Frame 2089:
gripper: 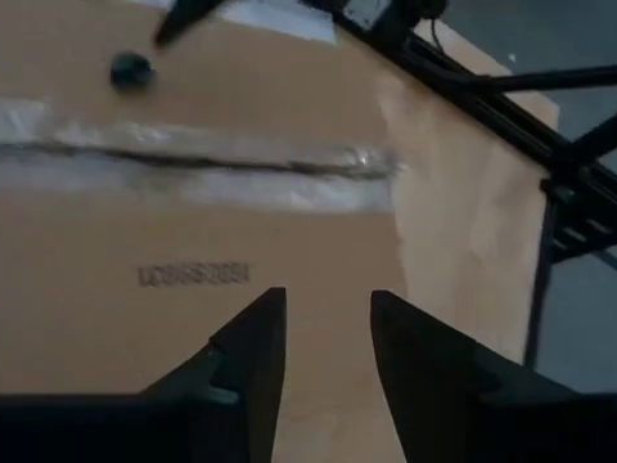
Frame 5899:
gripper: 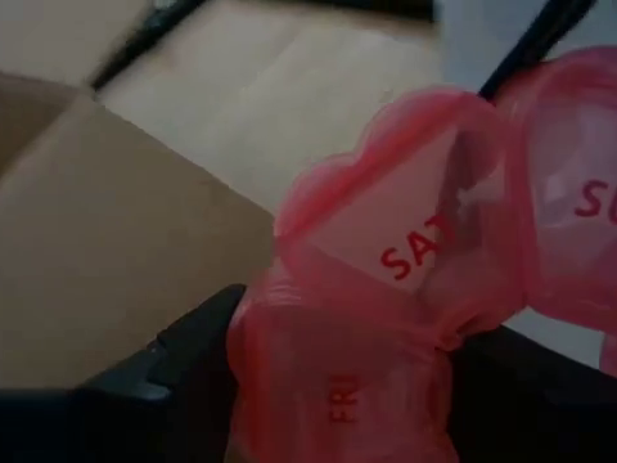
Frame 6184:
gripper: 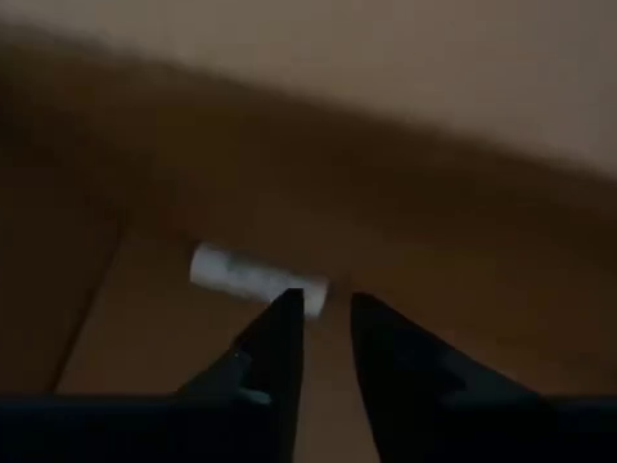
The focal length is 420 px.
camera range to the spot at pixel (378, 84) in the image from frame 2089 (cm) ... 66.0
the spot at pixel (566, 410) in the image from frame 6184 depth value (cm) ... 3.6
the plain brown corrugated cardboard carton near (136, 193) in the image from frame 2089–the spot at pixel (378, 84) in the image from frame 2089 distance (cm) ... 50.5
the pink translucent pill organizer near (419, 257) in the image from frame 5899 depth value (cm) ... 7.7
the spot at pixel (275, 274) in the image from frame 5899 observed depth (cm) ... 8.0
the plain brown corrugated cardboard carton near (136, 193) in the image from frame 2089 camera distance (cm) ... 25.5
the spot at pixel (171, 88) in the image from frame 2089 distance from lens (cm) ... 29.3
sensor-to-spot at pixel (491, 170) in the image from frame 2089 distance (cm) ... 67.6
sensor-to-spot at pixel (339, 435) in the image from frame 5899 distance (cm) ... 8.0
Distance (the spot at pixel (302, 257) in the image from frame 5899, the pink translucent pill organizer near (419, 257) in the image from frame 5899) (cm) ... 2.1
